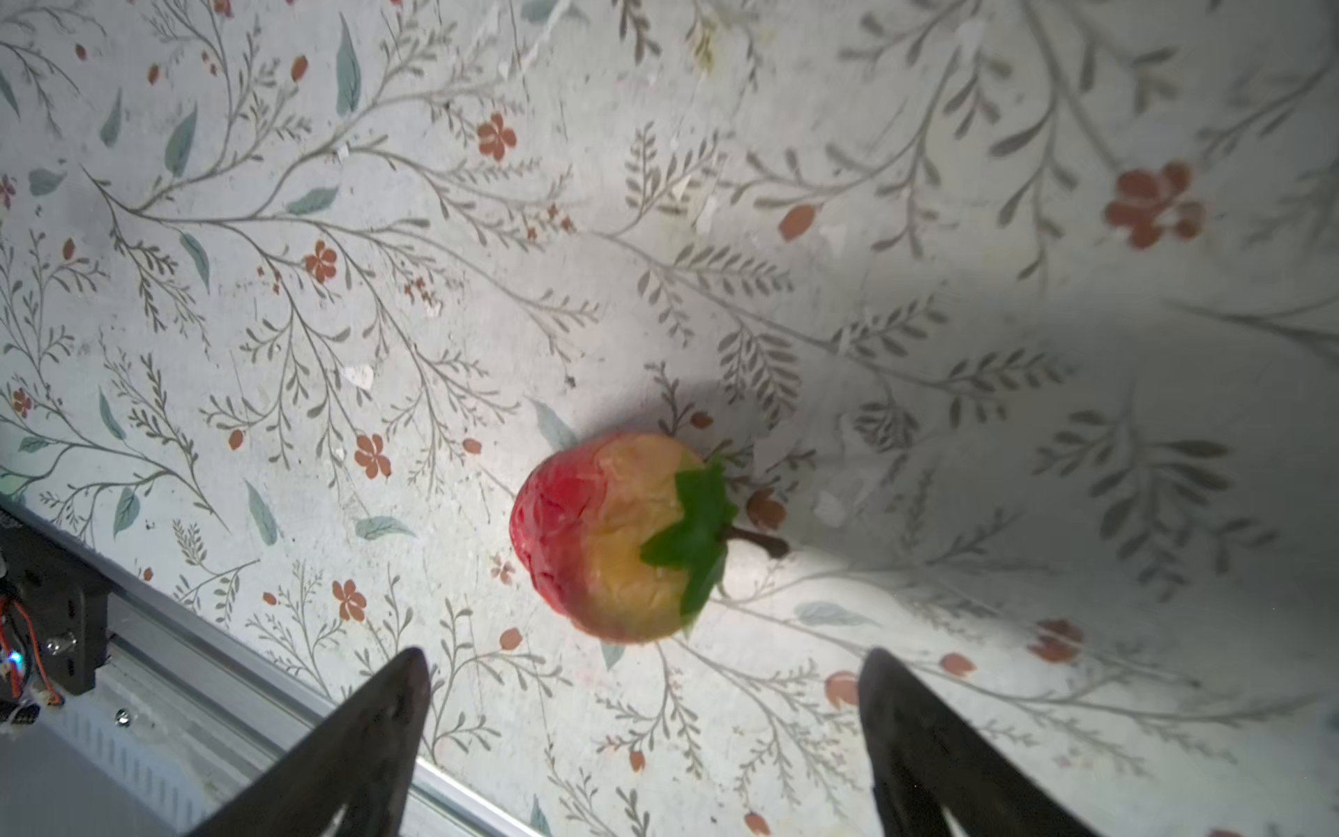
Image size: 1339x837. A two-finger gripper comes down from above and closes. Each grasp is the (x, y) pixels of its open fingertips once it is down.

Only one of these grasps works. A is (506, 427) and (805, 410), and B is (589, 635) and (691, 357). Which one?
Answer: B

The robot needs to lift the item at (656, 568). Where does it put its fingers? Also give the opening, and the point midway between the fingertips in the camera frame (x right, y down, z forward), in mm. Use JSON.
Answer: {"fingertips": [[521, 453], [751, 593]], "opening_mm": 77, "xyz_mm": [-5, 30, 136]}

